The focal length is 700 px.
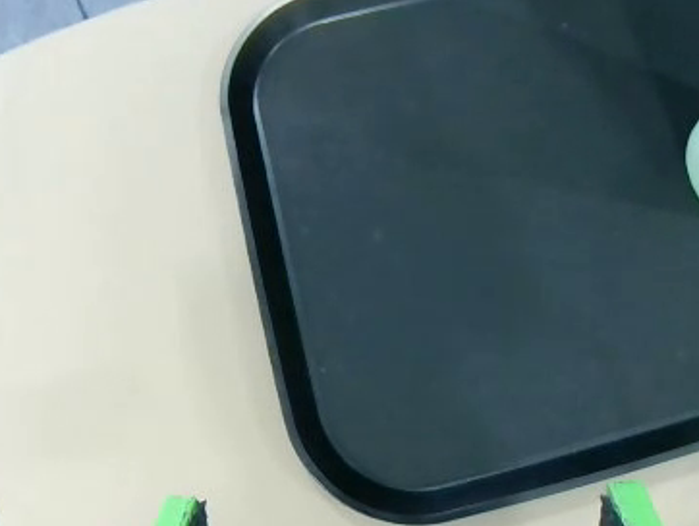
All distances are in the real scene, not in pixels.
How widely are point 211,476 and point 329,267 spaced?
4.44 inches

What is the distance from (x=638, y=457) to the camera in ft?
0.934

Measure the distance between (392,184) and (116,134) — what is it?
15.1 centimetres

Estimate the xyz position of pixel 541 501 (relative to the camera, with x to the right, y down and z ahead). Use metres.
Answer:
(0.087, 0.108, 0.297)

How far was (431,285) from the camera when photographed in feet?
1.045

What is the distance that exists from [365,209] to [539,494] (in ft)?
0.499

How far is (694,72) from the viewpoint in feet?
1.080

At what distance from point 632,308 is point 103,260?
0.260m

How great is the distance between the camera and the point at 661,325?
0.304 metres

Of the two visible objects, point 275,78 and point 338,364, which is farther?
point 275,78

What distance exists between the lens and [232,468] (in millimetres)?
314

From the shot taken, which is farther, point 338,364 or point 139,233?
point 139,233

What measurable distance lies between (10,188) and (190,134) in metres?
0.109

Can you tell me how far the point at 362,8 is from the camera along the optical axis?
0.352m

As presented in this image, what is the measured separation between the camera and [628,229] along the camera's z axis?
0.315 m

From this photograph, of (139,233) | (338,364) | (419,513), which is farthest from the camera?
(139,233)

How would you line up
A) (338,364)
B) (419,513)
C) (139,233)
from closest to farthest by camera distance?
(419,513) < (338,364) < (139,233)

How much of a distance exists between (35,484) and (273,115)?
223 millimetres

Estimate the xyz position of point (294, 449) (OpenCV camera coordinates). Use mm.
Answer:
(-26, 85, 313)

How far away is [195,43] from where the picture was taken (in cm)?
36.4

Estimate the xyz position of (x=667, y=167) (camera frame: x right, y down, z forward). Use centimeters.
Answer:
(15.6, -4.9, 32.0)

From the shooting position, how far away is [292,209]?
333 mm

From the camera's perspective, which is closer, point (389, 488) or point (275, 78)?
point (389, 488)
